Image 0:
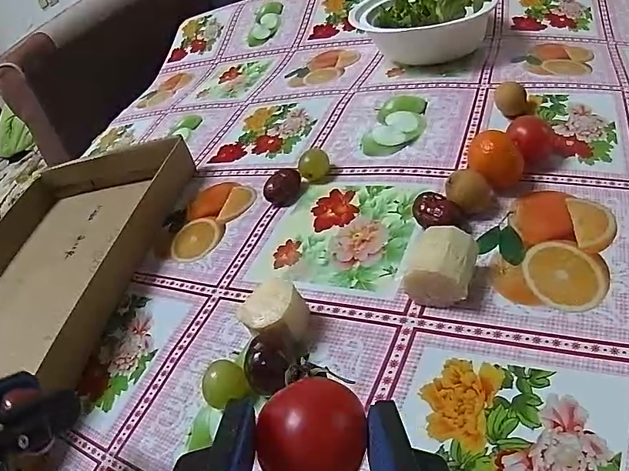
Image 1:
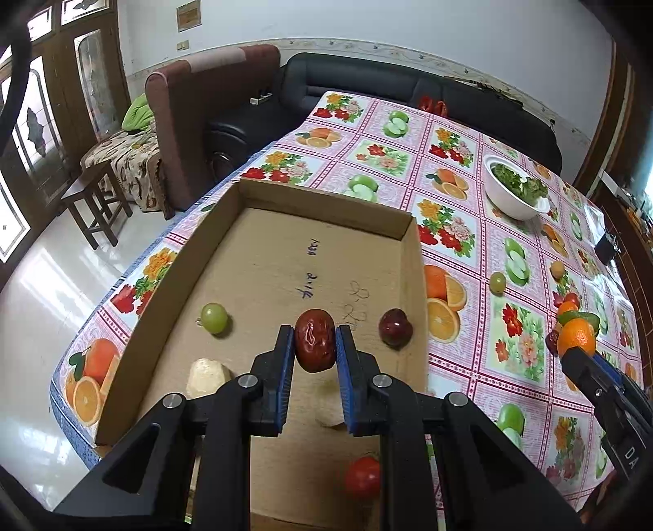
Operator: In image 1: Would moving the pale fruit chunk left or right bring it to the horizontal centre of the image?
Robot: right
